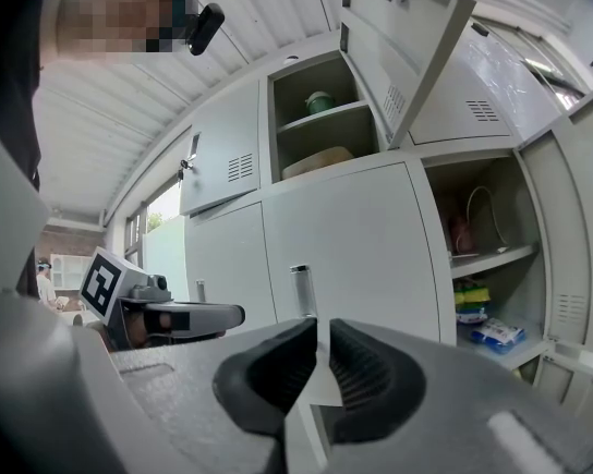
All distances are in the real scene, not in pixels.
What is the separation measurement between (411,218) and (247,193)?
338mm

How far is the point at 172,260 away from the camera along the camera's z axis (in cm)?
185.5

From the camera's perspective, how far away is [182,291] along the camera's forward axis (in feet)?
5.679

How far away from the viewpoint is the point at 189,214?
431mm

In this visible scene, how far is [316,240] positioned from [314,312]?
130mm

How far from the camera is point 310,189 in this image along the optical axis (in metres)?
0.309

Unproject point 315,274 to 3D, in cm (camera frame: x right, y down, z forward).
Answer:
(3.3, 6.6, 28.6)

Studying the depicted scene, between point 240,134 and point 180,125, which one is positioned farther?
point 180,125

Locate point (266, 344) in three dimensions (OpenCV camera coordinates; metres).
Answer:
(-0.015, 0.049, 0.068)

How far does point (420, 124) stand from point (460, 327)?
60.9 centimetres

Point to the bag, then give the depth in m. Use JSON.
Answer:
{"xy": [318, 161], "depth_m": 0.307}

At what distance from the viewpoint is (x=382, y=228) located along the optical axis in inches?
9.80

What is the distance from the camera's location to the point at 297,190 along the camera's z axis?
32.0cm

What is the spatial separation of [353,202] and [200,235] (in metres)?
0.399

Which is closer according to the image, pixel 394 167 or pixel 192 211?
pixel 394 167

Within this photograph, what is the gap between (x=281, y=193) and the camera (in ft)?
1.096

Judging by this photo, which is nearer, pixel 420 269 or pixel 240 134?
pixel 420 269

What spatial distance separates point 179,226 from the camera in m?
1.855

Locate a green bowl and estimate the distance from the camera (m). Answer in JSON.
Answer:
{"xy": [318, 102], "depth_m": 0.433}
